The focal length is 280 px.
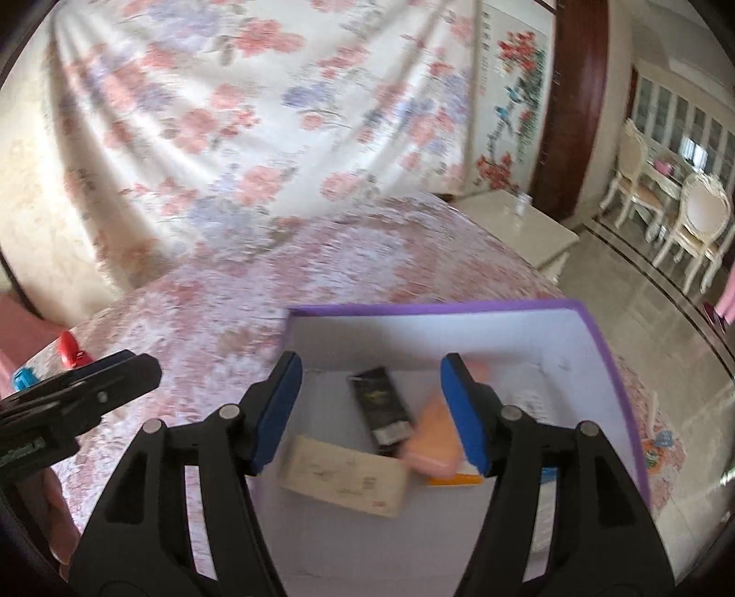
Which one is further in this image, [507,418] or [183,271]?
[183,271]

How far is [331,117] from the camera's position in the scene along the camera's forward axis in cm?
61.8

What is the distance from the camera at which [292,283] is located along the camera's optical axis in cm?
42.9

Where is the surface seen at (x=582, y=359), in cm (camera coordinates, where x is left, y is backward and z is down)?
(-21.9, -22.7, 7.7)

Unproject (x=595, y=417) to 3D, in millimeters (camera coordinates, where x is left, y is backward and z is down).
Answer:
(-219, -190, 129)

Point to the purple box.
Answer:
(611, 368)

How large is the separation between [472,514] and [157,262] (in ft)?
2.781

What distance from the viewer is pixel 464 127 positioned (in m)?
0.833

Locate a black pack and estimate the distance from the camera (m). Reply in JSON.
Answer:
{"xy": [379, 407], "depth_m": 0.240}

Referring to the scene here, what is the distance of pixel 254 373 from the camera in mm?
315

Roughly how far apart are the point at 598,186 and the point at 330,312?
10.394 feet

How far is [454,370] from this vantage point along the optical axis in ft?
0.320

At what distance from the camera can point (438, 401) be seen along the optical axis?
22.4 centimetres

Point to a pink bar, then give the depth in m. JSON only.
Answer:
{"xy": [434, 441], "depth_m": 0.187}

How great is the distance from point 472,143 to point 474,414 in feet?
3.711

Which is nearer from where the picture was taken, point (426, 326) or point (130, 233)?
point (426, 326)

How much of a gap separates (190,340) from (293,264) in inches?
8.28

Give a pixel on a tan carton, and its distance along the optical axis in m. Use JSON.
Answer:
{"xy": [347, 473], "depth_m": 0.188}

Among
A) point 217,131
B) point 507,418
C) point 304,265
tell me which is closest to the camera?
point 507,418

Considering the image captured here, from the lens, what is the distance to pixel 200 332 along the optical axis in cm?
36.0

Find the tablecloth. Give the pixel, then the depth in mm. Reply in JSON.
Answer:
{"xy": [230, 312], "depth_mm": 387}

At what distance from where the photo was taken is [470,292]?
407 millimetres
